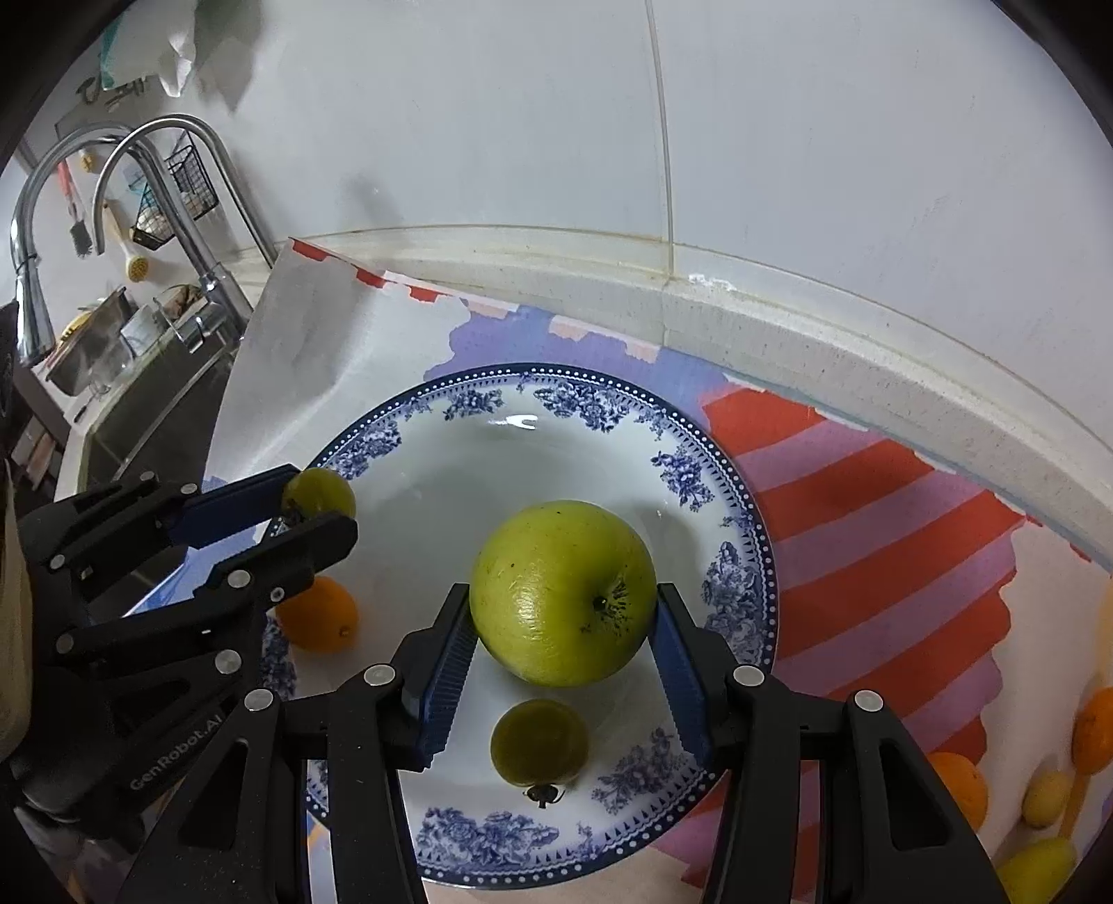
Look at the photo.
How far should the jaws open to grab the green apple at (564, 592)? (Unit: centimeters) 4.6
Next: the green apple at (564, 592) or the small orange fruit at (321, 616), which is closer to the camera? green apple
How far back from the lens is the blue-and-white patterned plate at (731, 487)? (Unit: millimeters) 149
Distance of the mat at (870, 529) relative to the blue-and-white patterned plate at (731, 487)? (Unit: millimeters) 64
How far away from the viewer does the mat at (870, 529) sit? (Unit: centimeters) 13.8
